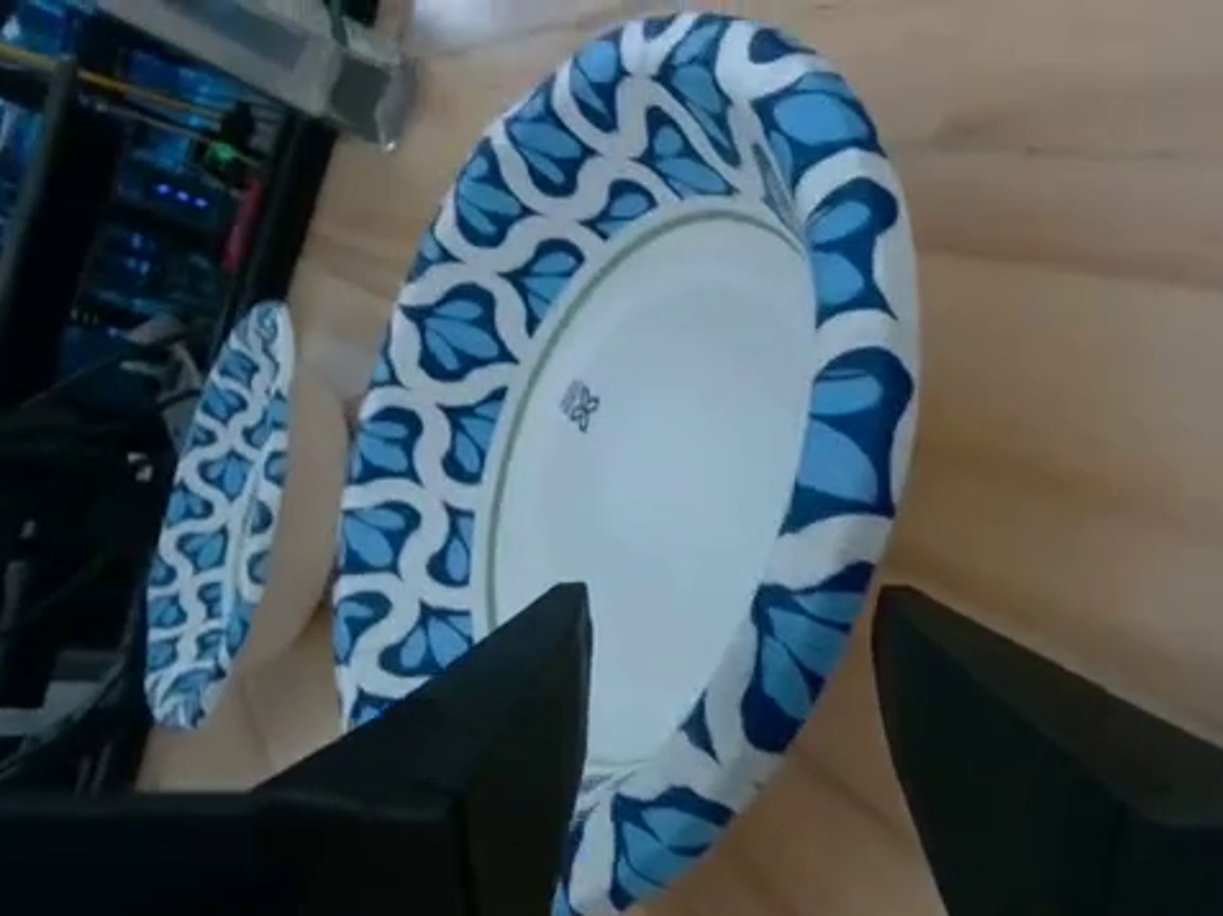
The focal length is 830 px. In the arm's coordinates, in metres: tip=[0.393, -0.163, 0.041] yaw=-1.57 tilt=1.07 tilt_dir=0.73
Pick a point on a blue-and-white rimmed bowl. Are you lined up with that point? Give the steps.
Blue-and-white rimmed bowl: pixel (208, 568)
Spot straight below the gripper: (750, 609)
Offset right in the image ≈ -0.362 m
Offset up in the image ≈ 0.071 m
Image right, in the arm's axes = (cos(yaw), sin(yaw)) = (cos(-1.57), sin(-1.57)) = (0.001, -1.000)
Image up, in the arm's axes = (-sin(yaw), cos(yaw)) = (1.000, 0.001)
Move = offset right × image right + offset up × image up = -0.362 × (0.001, -1.000) + 0.071 × (1.000, 0.001) = (0.071, 0.362) m
New position = tip + move = (0.393, -0.163) + (0.071, 0.362) = (0.464, 0.199) m
Length of the move = √(0.071² + 0.362²) = 0.369 m
Lined up (within 0.02 m)? 0.369 ≥ 0.02, so no
